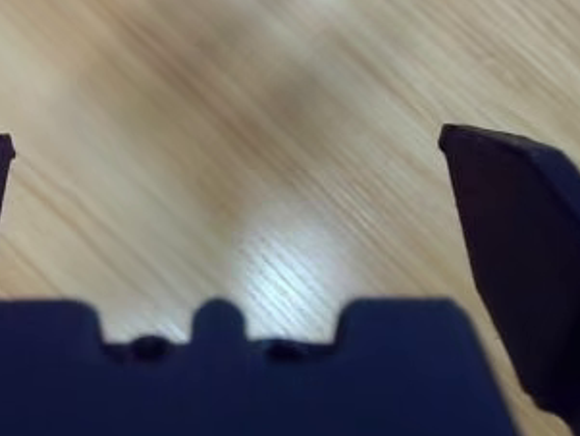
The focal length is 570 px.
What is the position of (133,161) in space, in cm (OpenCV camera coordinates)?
(-7.3, -2.6, 26.0)

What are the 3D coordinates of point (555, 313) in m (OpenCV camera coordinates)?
(0.038, 0.014, 0.090)

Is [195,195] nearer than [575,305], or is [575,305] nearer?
[575,305]

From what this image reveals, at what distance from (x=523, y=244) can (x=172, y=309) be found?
196 millimetres

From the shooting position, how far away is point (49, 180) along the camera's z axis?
0.256m

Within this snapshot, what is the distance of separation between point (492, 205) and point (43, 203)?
212 millimetres

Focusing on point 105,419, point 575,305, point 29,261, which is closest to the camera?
point 105,419

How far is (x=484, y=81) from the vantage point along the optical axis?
0.276 m

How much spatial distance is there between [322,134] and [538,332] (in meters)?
0.185

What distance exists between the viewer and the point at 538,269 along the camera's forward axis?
0.095 metres

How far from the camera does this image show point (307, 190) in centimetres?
27.0

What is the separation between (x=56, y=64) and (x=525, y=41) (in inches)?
8.63

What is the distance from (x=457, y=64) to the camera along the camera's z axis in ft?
0.898

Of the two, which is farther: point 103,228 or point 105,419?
point 103,228

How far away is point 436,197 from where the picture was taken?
27.7cm

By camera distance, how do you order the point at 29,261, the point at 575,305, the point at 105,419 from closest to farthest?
the point at 105,419
the point at 575,305
the point at 29,261

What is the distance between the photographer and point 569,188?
0.299ft

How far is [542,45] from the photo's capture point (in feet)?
0.910

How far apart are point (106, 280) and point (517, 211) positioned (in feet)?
0.676

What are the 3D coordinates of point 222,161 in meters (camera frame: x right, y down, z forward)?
(-0.031, -0.027, 0.265)

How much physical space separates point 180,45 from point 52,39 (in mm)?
60

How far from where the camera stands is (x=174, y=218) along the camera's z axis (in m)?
0.264
